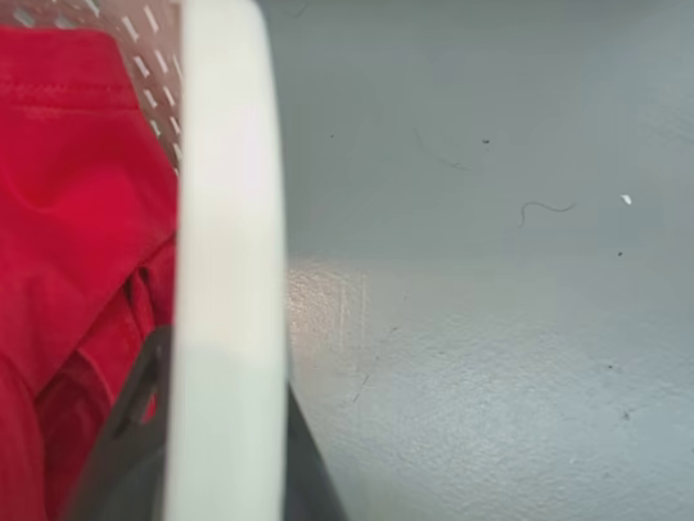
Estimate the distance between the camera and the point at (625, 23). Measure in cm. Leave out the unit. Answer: 26.3
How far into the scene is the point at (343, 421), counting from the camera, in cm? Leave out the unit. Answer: 21.9
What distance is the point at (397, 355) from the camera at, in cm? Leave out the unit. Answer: 22.7
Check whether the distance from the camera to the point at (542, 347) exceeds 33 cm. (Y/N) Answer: N.
